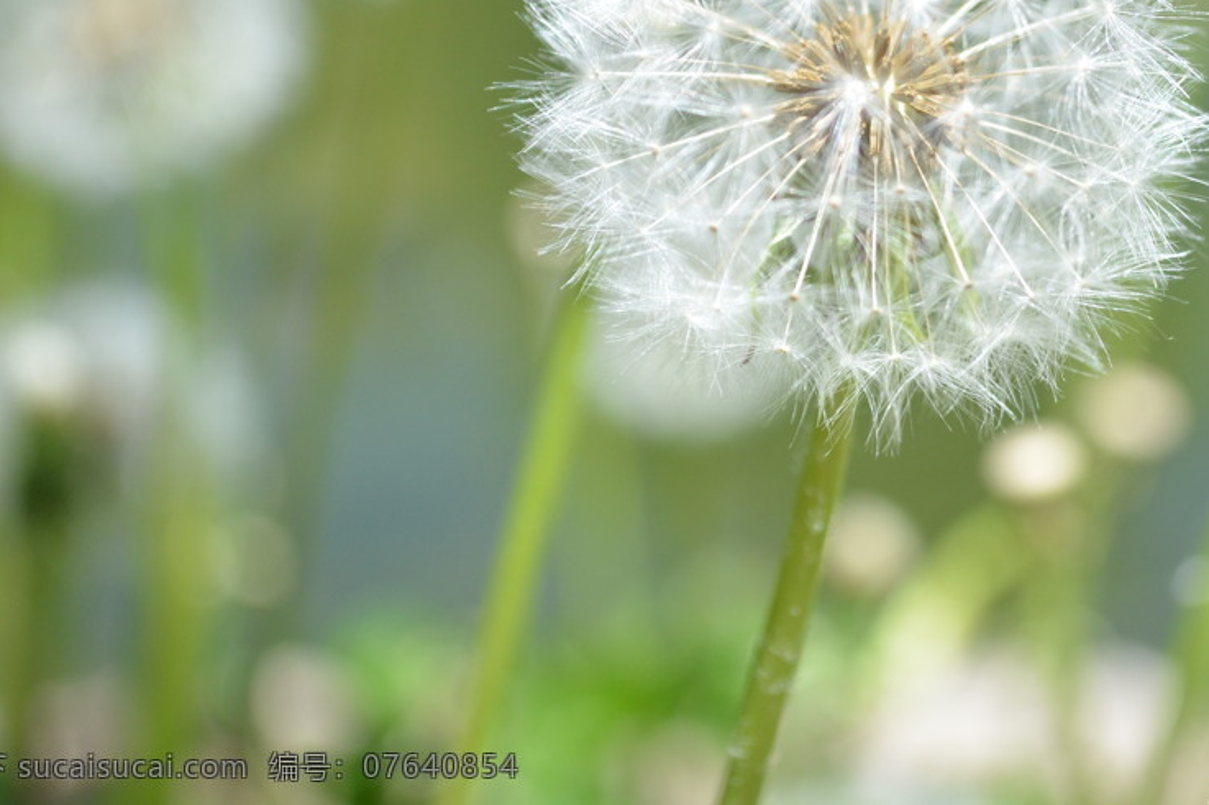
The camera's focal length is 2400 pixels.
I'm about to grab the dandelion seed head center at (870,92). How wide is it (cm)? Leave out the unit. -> 1.3
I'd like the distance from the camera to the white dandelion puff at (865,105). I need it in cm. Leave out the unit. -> 16.3
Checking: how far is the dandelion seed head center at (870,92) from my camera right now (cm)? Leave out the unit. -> 16.4
